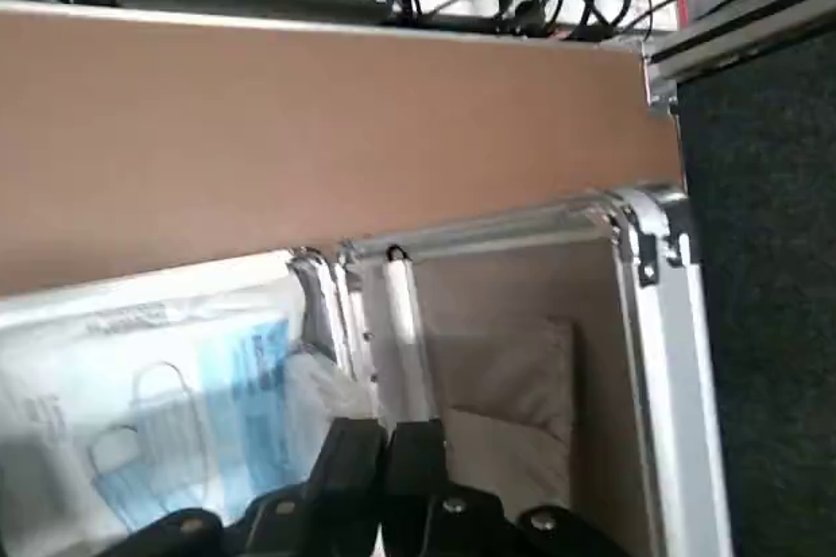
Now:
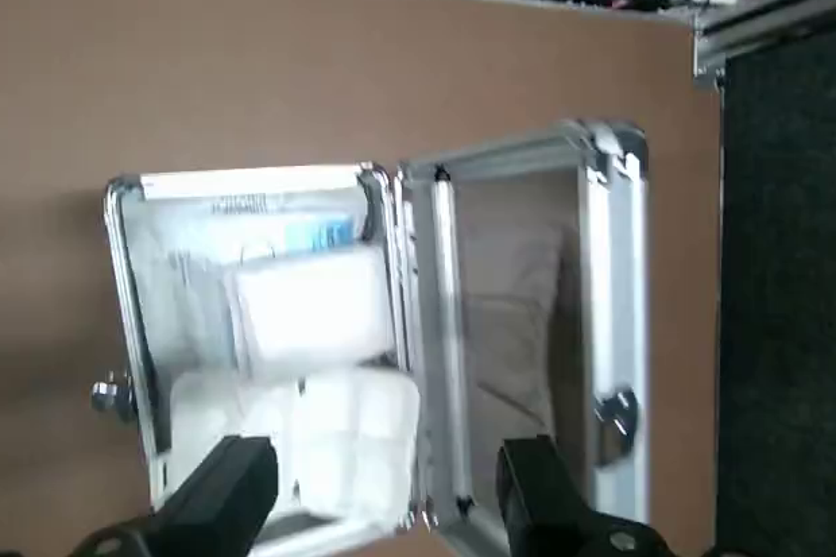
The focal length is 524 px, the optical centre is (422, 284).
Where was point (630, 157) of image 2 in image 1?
[682, 238]
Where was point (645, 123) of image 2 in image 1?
[605, 158]
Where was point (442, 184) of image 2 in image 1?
[398, 264]
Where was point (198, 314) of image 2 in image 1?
[79, 478]
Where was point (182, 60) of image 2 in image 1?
[50, 131]
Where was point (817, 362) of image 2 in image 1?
[816, 395]
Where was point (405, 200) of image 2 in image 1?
[351, 288]
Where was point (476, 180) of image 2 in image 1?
[442, 257]
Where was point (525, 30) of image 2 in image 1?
[468, 69]
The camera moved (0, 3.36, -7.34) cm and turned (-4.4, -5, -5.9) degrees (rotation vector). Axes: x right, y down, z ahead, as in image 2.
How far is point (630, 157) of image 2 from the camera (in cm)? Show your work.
Match in image 1: (682, 238)
Lens distortion: small
With the camera's turn undone = (682, 238) rotated by (4.4, 5, 5.9) degrees = (750, 225)
Disparity in x = 750 - 630 = 120 px
Pixels from centre = 750 - 422 = 328 px
Depth = (focal length × move right - pixels from centre × move ahead) / disparity = (524 × 0 - 328 × (-7.34)) / 120 = (0 - (-2407.52)) / 120 = 2407.52 / 120 = 20.1 cm
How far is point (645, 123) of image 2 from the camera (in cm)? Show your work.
Match in image 1: (605, 158)
Lens distortion: small
With the camera's turn undone = (605, 158) rotated by (4.4, 5, 5.9) degrees = (678, 132)
Disparity in x = 678 - 645 = 33 px
Pixels from centre = 678 - 422 = 256 px
Depth = (focal length × move right - pixels from centre × move ahead) / disparity = (524 × 0 - 256 × (-7.34)) / 33 = (0 - (-1879.04)) / 33 = 1879.04 / 33 = 56.9 cm
